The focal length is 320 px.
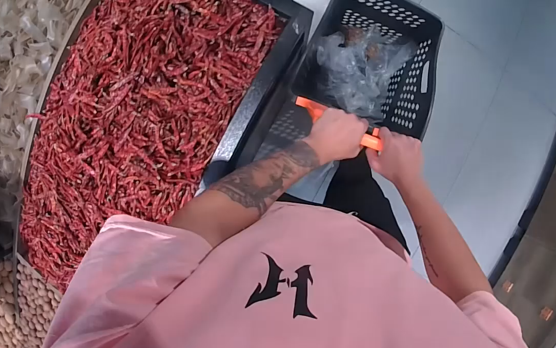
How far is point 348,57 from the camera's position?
107.3 cm

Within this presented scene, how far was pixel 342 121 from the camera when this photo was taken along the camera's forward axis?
0.534 meters

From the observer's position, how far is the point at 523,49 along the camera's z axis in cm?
131.6

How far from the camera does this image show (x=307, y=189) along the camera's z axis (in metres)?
1.472

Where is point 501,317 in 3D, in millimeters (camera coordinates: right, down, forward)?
(265, 197, 291)

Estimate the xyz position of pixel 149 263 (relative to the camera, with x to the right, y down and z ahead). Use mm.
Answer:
(-110, 77, 242)

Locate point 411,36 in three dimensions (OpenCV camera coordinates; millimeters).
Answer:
(483, -502, 999)

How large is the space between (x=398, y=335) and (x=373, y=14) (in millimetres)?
1140

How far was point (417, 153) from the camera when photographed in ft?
1.739

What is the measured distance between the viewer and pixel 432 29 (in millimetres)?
859

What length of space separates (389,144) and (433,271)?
23.8cm

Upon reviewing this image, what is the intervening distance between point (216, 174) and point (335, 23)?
906 mm

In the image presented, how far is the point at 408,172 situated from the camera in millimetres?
524

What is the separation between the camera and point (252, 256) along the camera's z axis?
0.285 m

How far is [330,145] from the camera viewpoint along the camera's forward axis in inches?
20.66
